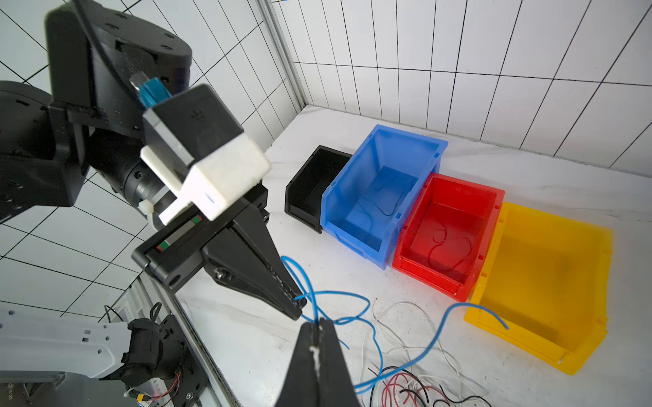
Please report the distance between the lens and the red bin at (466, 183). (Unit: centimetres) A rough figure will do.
Maybe 40 cm.
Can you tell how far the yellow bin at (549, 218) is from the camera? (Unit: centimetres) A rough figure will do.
It's 33 cm away.
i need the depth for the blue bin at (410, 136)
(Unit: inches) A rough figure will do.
Its depth is about 18 in.
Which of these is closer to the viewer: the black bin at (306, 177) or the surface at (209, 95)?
It's the surface at (209, 95).
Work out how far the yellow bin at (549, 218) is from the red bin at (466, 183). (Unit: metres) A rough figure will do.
0.12 m or so.
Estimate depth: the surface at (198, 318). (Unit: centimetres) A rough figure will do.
Looks like 53 cm.
